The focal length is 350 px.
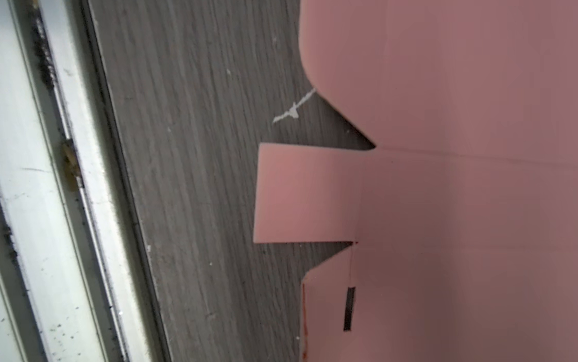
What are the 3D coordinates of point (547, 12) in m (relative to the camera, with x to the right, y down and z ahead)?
(0.121, -0.073, 0.165)

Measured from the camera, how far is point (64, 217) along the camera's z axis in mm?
143

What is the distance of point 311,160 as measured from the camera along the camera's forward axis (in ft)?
0.504

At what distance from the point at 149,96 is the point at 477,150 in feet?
0.485

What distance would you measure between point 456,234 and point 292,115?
95 mm

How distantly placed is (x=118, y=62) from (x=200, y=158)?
0.149 ft

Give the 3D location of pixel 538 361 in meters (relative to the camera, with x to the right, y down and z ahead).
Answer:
(0.137, 0.093, 0.176)

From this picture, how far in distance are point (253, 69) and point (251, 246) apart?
7.1 cm

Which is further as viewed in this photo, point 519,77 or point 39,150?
point 519,77

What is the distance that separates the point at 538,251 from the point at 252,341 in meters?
0.151

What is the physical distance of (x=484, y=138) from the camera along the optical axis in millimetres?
163

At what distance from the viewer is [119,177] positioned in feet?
0.480

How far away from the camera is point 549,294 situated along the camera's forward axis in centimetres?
17.4

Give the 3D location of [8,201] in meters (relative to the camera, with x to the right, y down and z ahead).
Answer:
(-0.109, 0.008, 0.139)

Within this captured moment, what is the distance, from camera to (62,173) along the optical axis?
0.466ft

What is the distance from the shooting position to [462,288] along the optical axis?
16.6 centimetres

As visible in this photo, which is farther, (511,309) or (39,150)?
(511,309)

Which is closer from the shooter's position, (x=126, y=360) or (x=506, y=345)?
(x=126, y=360)

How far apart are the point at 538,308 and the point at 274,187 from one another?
15.4 centimetres

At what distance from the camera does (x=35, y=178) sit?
0.141 m

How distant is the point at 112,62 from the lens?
144 mm
